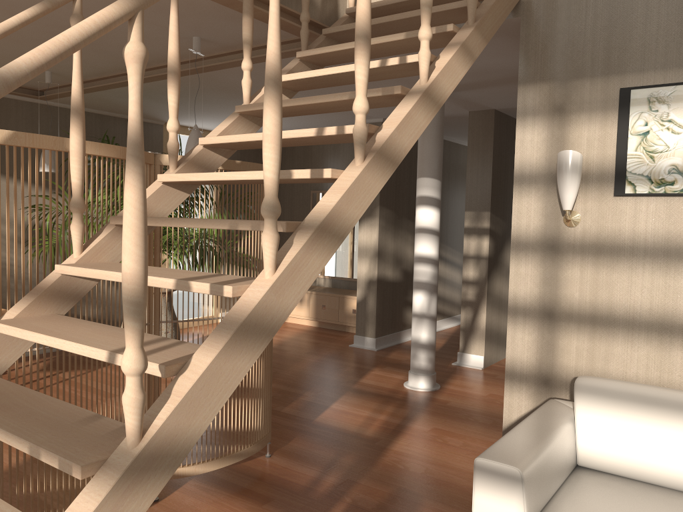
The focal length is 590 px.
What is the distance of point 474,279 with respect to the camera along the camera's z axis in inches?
219

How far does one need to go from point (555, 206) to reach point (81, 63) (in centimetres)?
217

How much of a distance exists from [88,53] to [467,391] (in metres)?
3.82

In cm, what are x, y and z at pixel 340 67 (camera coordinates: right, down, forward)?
(0, -83, 259)

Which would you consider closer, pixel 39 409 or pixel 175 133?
pixel 39 409

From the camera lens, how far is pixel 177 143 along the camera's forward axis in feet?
8.00

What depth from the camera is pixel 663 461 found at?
87.0 inches

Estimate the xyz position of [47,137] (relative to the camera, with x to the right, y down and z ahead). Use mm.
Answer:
(-1066, -429, 2141)

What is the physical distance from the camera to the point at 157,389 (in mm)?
2781

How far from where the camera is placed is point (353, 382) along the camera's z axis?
4.96 m

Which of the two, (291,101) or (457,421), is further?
(457,421)

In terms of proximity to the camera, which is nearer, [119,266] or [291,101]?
[119,266]

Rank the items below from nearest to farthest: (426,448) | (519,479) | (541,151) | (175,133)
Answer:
(519,479) < (175,133) < (541,151) < (426,448)

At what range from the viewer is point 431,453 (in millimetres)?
3494

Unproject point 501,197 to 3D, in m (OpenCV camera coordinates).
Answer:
(1.52, -0.56, 5.64)

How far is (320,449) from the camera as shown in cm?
350

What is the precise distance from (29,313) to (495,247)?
4402 millimetres

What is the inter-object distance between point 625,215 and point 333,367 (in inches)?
130

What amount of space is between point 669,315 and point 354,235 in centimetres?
516

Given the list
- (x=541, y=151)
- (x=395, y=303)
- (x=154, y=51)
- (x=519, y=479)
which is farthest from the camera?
(x=395, y=303)

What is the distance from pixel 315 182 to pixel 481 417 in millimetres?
2697

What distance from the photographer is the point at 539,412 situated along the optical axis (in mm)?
2482

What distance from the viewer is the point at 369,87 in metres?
4.62
